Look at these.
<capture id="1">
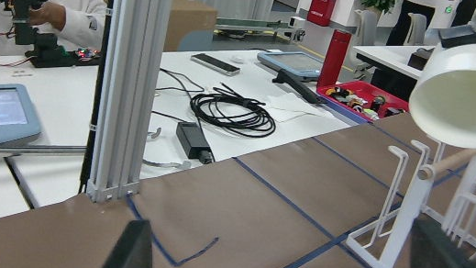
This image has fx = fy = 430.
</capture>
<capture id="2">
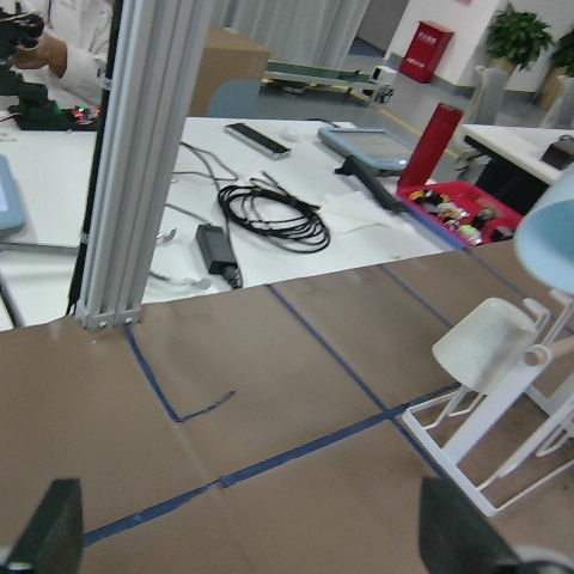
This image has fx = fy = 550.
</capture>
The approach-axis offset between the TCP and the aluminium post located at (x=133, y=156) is 33.5 centimetres.
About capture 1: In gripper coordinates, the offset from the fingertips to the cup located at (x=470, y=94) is 17.7 centimetres right, 1.5 centimetres up and 21.6 centimetres forward.
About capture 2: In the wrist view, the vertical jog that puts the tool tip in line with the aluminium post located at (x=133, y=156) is 13.5 centimetres up.
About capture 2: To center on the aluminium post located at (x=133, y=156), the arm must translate left.
